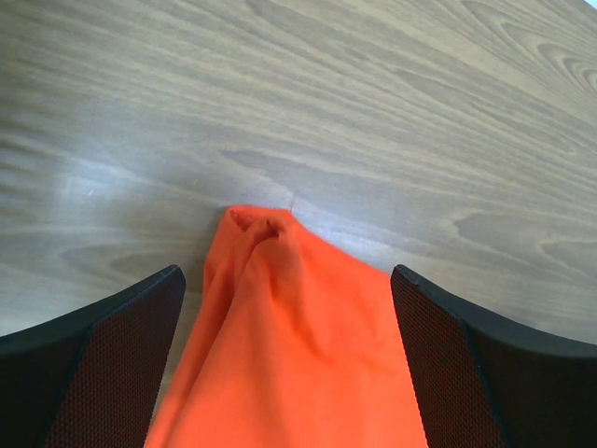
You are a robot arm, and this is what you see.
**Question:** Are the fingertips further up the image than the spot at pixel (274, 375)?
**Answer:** yes

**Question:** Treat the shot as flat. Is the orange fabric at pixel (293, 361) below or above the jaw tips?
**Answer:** below

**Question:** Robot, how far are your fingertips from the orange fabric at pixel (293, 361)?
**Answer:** 3.3 inches

